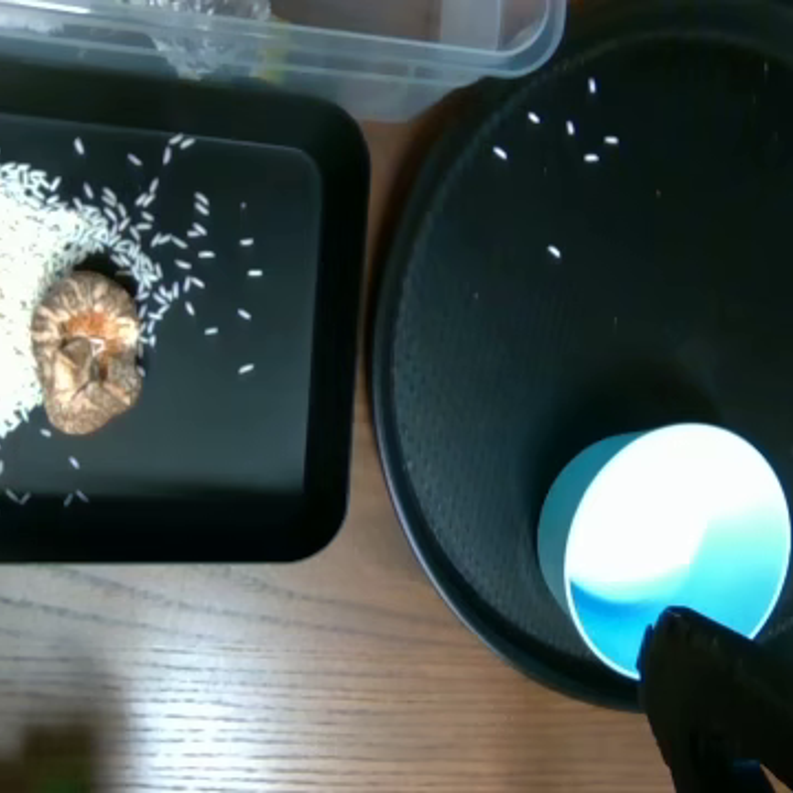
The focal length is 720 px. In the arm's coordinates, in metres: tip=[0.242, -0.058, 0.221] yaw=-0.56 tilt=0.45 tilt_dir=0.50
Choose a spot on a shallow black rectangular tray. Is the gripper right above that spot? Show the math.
Shallow black rectangular tray: at (216, 476)
Where the gripper would land: (185, 438)
Gap right in the image ≈ 0.014 m
Gap up in the image ≈ -0.017 m
Image right, in the arm's axes = (cos(yaw), sin(yaw)) = (cos(-0.56), sin(-0.56)) = (0.847, -0.531)
Image up, in the arm's axes = (-sin(yaw), cos(yaw)) = (0.531, 0.847)
Move = gap right × image right + gap up × image up = 0.014 × (0.847, -0.531) + (-0.017) × (0.531, 0.847) = (0.003, -0.022) m
New position = tip + move = (0.242, -0.058) + (0.003, -0.022) = (0.245, -0.080) m
Length of the move = √(0.003² + (-0.022)²) = 0.022 m
Lined up (within 0.02 m)? 0.022 ≥ 0.02, so no
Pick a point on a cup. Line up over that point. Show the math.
Cup: at (666, 520)
Where the gripper would land: (185, 438)
Gap right in the image ≈ 0.239 m
Gap up in the image ≈ -0.045 m
Image right, in the arm's axes = (cos(yaw), sin(yaw)) = (cos(-0.56), sin(-0.56)) = (0.847, -0.531)
Image up, in the arm's axes = (-sin(yaw), cos(yaw)) = (0.531, 0.847)
Move = gap right × image right + gap up × image up = 0.239 × (0.847, -0.531) + (-0.045) × (0.531, 0.847) = (0.179, -0.165) m
New position = tip + move = (0.242, -0.058) + (0.179, -0.165) = (0.421, -0.223) m
Length of the move = √(0.179² + (-0.165)²) = 0.243 m
Lined up to begin with (within 0.02 m)? 0.243 ≥ 0.02, so no
